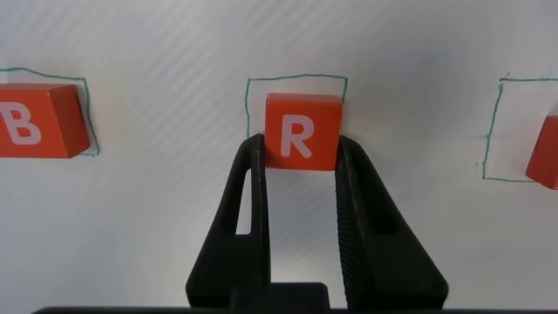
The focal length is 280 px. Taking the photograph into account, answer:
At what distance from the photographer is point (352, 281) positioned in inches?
3.29

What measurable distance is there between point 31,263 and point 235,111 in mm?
150

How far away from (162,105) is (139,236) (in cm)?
7.5

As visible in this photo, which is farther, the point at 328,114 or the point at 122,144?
the point at 122,144

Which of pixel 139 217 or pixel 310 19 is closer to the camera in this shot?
pixel 310 19

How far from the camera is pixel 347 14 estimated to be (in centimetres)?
10.7

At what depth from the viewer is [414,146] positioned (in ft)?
0.419

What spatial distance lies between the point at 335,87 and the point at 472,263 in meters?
0.127

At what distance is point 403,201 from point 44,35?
17.4 centimetres

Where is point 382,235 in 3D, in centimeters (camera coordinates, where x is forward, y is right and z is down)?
(7.8, 3.0, 2.2)

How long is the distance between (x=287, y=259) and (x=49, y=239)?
130mm

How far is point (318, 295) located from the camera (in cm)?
6.1

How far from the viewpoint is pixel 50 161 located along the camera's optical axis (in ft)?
0.440

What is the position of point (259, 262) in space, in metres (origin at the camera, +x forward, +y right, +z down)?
(0.073, -0.004, 0.028)

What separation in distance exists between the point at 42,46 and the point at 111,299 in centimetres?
14.2

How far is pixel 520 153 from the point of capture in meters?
0.128

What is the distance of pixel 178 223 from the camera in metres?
0.147

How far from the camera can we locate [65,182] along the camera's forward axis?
0.454 ft

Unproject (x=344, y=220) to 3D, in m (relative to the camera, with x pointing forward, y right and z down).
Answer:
(0.096, 0.024, 0.022)

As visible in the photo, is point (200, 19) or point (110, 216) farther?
point (110, 216)

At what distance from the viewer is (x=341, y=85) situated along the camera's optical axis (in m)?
0.118
